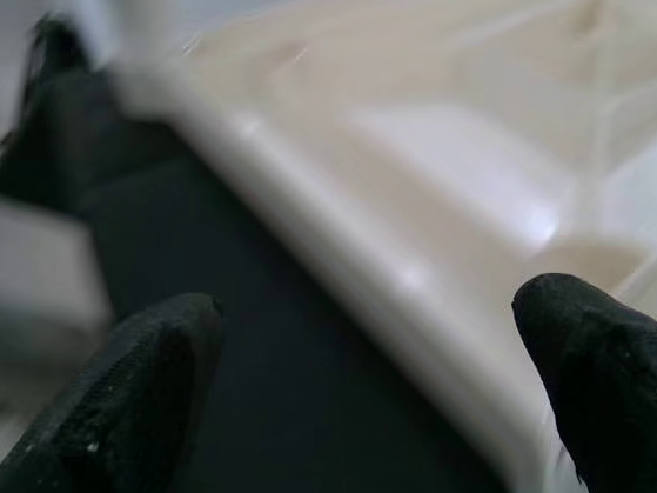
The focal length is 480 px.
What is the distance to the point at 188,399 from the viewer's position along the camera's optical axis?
0.083m

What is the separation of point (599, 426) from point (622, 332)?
0.015 metres

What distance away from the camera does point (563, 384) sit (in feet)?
0.265

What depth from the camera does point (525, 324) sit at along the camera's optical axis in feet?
0.313

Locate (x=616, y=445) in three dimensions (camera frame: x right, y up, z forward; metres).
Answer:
(0.042, -0.029, 0.068)

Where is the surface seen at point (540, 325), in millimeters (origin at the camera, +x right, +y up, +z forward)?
(40, -15, 89)

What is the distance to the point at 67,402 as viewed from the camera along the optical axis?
64 mm

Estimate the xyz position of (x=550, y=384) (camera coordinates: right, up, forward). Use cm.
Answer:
(4.1, -2.5, 8.7)

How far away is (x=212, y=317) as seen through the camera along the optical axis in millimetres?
97

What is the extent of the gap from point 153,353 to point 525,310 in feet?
0.232

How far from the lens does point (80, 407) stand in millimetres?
62

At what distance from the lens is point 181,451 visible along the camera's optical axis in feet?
0.264

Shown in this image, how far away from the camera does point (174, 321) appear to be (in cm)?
8.0

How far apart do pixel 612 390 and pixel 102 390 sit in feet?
0.237

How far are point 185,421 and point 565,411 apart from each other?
6.6 cm

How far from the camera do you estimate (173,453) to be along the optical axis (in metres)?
0.077
